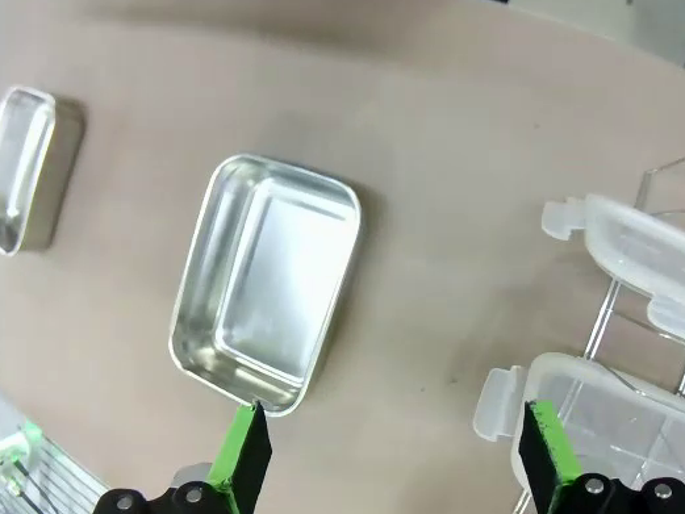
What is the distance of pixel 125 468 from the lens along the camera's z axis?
467 mm

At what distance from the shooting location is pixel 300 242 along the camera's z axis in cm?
39.4

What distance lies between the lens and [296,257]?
39.5 cm

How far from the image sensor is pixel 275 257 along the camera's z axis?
401mm

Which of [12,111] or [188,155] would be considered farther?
[12,111]

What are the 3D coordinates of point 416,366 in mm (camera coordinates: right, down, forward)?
(58, 86, 368)

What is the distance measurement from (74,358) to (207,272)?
0.24 m

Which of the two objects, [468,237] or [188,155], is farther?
[188,155]

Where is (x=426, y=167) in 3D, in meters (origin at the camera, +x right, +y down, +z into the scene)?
(0.065, -0.070, 0.365)

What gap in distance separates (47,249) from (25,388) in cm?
19.8

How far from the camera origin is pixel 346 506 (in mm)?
387

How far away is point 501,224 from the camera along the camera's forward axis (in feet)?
1.14

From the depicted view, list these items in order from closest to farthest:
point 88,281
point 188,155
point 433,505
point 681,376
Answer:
point 681,376 < point 433,505 < point 188,155 < point 88,281

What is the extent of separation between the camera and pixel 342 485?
38.8cm

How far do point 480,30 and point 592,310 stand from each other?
24.0 centimetres

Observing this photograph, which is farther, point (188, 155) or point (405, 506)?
point (188, 155)

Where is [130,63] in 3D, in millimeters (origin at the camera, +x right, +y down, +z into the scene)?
(-231, -210, 455)

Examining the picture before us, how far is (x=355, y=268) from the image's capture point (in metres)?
0.38

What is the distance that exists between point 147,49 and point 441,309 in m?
0.40

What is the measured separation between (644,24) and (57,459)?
5.646ft

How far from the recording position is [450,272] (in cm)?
36.0

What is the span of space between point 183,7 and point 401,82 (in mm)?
255

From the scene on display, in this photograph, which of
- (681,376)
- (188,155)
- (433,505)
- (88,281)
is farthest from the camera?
(88,281)
